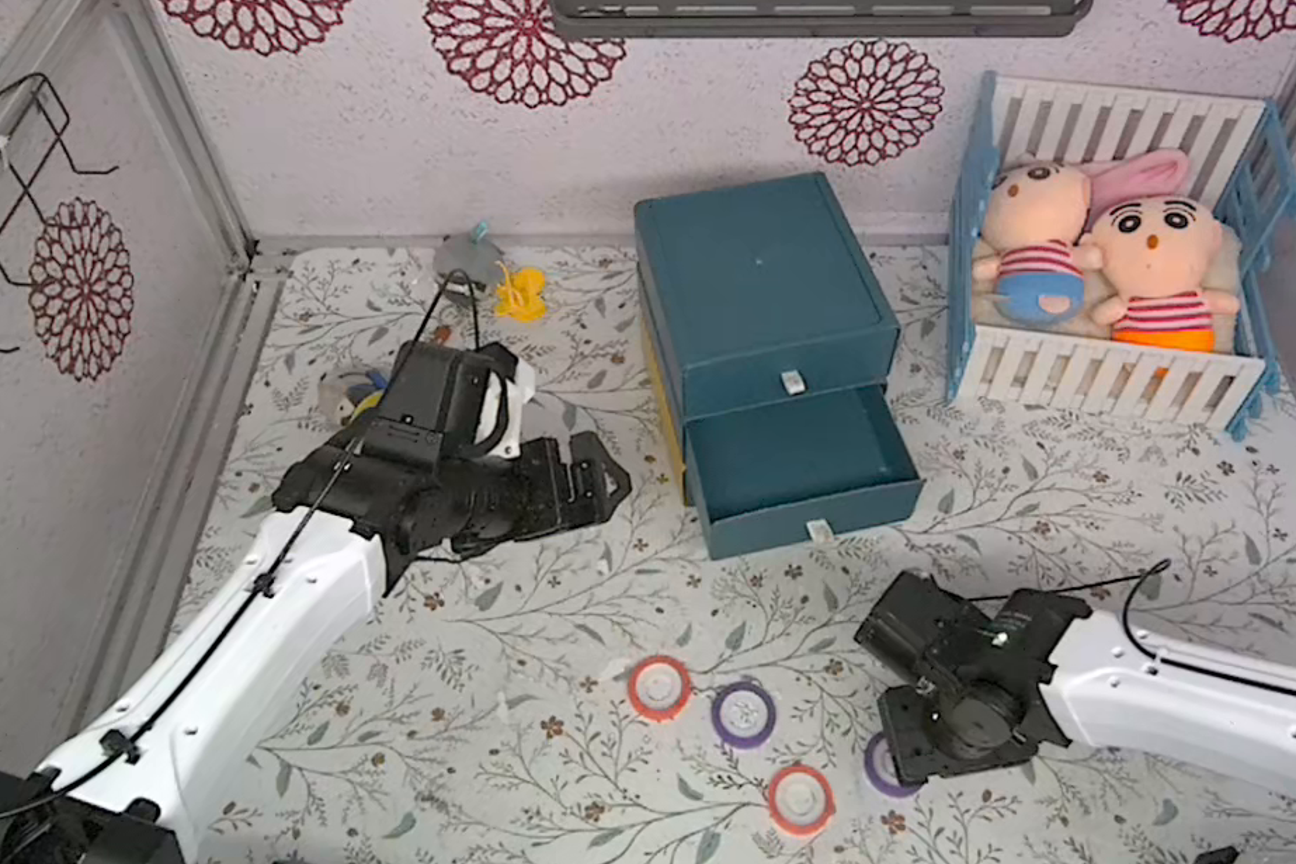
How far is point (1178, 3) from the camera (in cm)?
106.1
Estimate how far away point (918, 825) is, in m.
0.833
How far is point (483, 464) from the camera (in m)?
0.714
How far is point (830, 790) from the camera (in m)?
0.846
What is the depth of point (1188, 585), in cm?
96.3
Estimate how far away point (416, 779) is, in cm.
85.3
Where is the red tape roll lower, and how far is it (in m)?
(801, 802), 0.839 m
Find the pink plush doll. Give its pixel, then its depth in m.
(1036, 212), 1.073 m
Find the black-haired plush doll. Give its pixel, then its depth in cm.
(1150, 236), 103.1 cm
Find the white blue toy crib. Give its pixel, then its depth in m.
(1239, 159), 1.134 m
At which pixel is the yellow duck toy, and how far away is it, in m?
(521, 297), 1.170 m
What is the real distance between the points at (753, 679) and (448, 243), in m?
0.564
